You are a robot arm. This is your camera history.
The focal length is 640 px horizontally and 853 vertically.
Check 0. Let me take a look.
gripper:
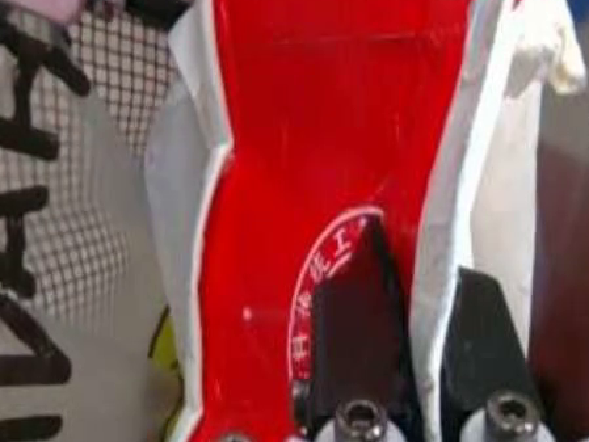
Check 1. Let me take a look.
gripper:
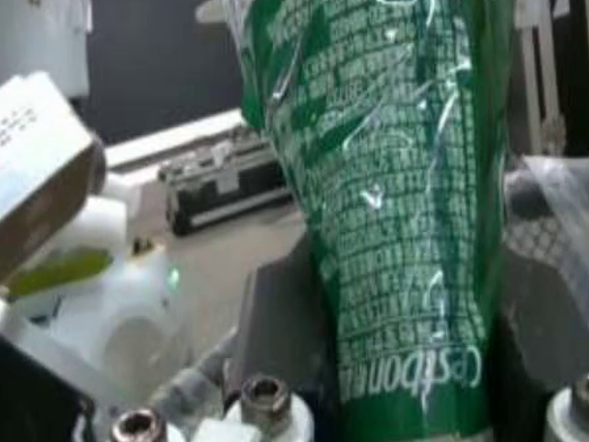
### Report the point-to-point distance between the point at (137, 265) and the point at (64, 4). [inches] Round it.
About 16 in.

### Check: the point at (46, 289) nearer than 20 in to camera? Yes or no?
No.

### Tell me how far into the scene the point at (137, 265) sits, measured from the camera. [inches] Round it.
About 50 in.

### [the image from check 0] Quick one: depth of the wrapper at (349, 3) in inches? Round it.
About 5 in.

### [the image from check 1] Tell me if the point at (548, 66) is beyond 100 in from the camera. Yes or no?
No.

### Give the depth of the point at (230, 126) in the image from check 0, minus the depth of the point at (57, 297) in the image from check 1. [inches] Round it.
-41 in.

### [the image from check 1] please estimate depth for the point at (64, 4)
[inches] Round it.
About 50 in.

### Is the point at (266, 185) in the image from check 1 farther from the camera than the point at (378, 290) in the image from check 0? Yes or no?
Yes.

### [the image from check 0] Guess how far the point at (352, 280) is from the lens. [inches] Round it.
About 5 in.

